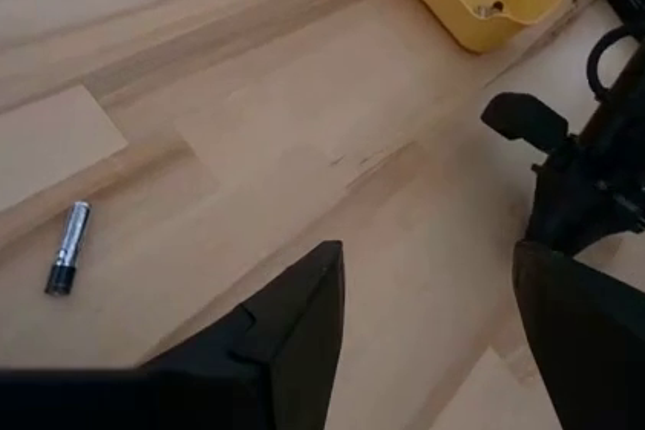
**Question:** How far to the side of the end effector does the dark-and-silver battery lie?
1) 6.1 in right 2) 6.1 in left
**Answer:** 2

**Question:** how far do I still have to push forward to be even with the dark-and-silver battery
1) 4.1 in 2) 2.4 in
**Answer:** 1

